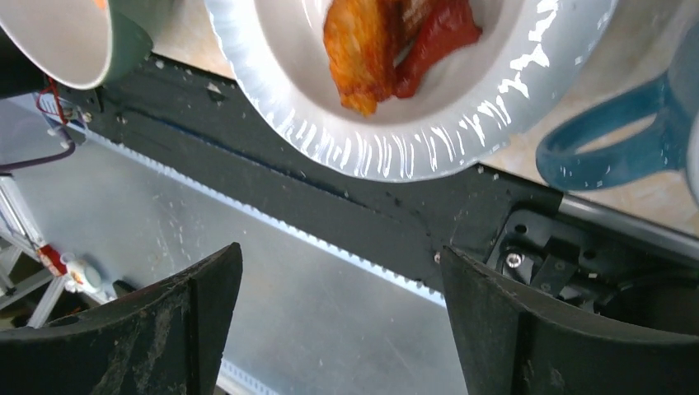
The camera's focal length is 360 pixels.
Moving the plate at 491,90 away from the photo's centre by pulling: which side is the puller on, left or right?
right
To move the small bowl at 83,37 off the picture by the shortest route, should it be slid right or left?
left
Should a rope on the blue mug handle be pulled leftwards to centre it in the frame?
yes
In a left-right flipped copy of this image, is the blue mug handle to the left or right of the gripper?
left
